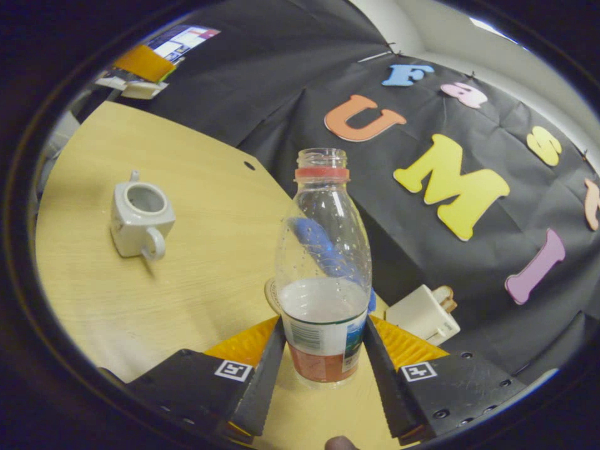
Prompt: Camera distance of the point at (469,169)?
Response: About 49.0 cm

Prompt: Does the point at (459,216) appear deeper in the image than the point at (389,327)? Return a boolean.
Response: True

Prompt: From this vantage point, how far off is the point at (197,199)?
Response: About 37.0 cm

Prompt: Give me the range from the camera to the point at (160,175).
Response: About 33.6 cm

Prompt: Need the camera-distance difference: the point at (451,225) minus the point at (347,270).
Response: About 40.2 cm

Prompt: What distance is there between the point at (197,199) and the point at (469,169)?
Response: About 81.6 cm

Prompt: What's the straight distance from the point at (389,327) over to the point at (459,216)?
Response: About 59.5 cm

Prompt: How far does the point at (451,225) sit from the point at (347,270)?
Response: About 60.1 cm

